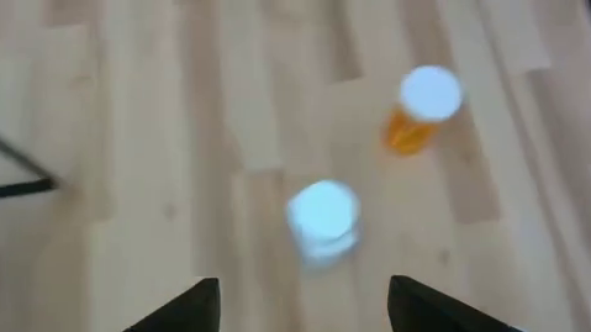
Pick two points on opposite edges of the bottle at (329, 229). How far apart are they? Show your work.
True span ≈ 5.1 cm
Opposite edges: (312, 184), (340, 255)
Apparent span = √((340 - 312)² + (255 - 184)²) = 76 px
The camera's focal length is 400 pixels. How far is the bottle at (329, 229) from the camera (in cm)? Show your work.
Distance = focal length × true span / apparent span = 400 × 5.1 / 76 = 26.8 cm
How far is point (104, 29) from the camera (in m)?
0.409
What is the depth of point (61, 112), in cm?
38.1
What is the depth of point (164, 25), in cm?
40.7
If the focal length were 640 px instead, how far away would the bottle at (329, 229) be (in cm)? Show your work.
Distance = focal length × true span / apparent span = 640 × 5.1 / 76 = 42.9 cm
